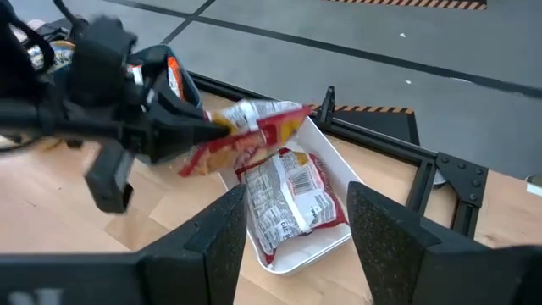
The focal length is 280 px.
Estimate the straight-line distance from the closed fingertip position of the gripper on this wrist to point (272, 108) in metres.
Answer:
0.181

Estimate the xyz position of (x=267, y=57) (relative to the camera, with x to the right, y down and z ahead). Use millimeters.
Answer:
(-20, -637, 1853)

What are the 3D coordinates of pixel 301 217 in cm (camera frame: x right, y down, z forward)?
(3.6, 7.7, 32.1)

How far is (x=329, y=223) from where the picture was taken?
32.3 centimetres

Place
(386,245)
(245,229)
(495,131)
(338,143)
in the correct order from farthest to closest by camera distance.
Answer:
(495,131) → (338,143) → (245,229) → (386,245)

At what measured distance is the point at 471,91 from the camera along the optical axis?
148.6cm

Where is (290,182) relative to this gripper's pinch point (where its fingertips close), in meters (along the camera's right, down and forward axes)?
(0.015, 0.021, 0.240)

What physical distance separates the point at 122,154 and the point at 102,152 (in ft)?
0.045

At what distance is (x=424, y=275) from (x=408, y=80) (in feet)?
5.826

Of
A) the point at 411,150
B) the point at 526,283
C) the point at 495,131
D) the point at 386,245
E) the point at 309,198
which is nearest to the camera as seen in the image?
the point at 526,283

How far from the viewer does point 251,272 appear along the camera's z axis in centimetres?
34.2

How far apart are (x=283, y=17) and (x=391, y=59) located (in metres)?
0.891

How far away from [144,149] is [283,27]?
200.8cm

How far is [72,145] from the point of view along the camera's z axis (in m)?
0.267

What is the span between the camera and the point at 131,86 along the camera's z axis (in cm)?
25.8

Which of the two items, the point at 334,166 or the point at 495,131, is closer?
the point at 334,166

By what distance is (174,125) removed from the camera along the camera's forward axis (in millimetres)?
252

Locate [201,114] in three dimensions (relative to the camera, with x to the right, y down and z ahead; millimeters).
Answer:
(-69, -37, 277)

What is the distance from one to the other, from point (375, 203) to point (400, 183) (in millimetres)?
340

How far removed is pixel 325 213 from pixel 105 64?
0.262 metres

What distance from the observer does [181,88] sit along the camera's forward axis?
1.503ft

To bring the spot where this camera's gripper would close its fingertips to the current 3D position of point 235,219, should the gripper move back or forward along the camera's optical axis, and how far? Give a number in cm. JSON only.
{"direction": "back", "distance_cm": 2.2}

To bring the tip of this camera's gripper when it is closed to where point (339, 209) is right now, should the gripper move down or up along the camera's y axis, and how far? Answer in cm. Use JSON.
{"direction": "down", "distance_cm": 5.0}

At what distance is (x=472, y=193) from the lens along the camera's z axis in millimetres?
339

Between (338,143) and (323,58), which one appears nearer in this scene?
(338,143)

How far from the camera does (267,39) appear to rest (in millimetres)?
1963

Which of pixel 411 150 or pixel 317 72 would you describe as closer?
pixel 411 150
